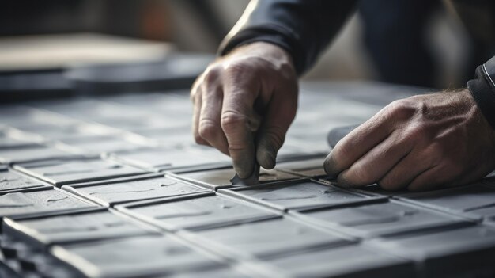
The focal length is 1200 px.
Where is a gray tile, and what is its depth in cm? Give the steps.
Position in the image: (383, 218)
Edge pixels: (301, 212), (472, 223)
Apparent span = sqrt((472 - 301)**2 + (223 - 212)**2) = 171 px
Real span ~ 17.6 cm
Distance from the camera = focal length * real span / apparent span = 1200 * 17.6 / 171 = 123.5 cm
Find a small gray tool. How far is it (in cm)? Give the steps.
Position in the image: (248, 179)
Edge pixels: (232, 184), (258, 173)
Apparent span = sqrt((258 - 232)**2 + (184 - 173)**2) = 28 px
Real span ~ 3.4 cm
Distance from the camera = focal length * real span / apparent span = 1200 * 3.4 / 28 = 145.7 cm
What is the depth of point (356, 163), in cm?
133.8
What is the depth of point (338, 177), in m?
1.361
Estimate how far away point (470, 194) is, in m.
1.323
